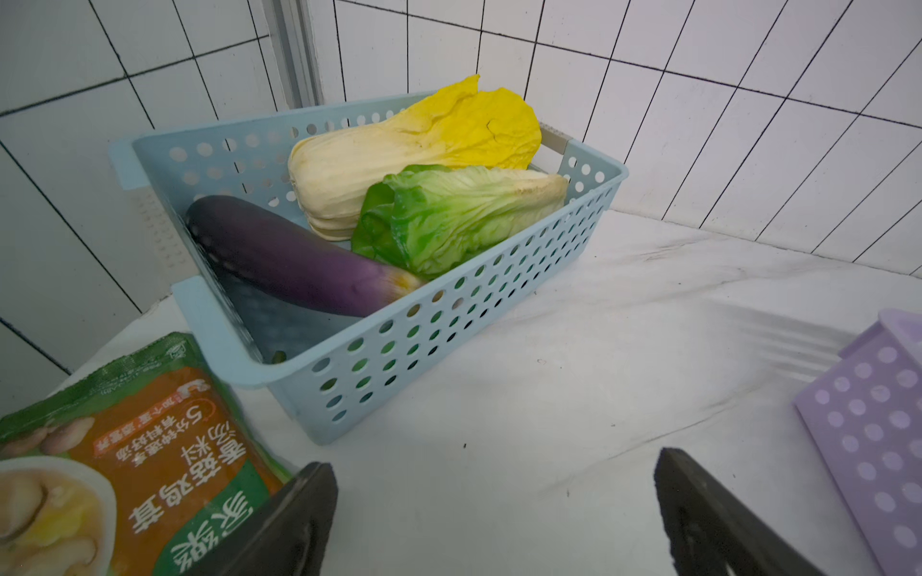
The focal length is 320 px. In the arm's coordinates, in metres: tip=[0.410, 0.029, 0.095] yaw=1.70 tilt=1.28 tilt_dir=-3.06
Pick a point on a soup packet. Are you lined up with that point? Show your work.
Soup packet: at (126, 450)
Going straight down, the gripper lands at: (448, 538)
Offset right in the image ≈ -0.145 m
Offset up in the image ≈ 0.022 m
Image right, in the arm's axes = (cos(yaw), sin(yaw)) = (cos(1.70), sin(1.70)) = (-0.129, 0.992)
Image up, in the arm's axes = (-sin(yaw), cos(yaw)) = (-0.992, -0.129)
Move = offset right · image right + offset up · image up = -0.145 · (-0.129, 0.992) + 0.022 · (-0.992, -0.129) = (-0.003, -0.147) m
Target = tip + move = (0.410, 0.029) + (-0.003, -0.147) = (0.407, -0.118) m
Distance to move = √((-0.003)² + (-0.147)²) = 0.147 m
Lined up (within 0.02 m)? 0.147 ≥ 0.02, so no
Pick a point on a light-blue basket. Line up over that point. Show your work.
Light-blue basket: at (399, 349)
Going straight down, the gripper lands at: (448, 538)
Offset right in the image ≈ -0.032 m
Offset up in the image ≈ 0.061 m
Image right, in the arm's axes = (cos(yaw), sin(yaw)) = (cos(1.70), sin(1.70)) = (-0.129, 0.992)
Image up, in the arm's axes = (-sin(yaw), cos(yaw)) = (-0.992, -0.129)
Move = offset right · image right + offset up · image up = -0.032 · (-0.129, 0.992) + 0.061 · (-0.992, -0.129) = (-0.056, -0.040) m
Target = tip + move = (0.410, 0.029) + (-0.056, -0.040) = (0.354, -0.011) m
Distance to move = √((-0.056)² + (-0.040)²) = 0.069 m
Lined up to begin with (within 0.02 m)? 0.069 ≥ 0.02, so no
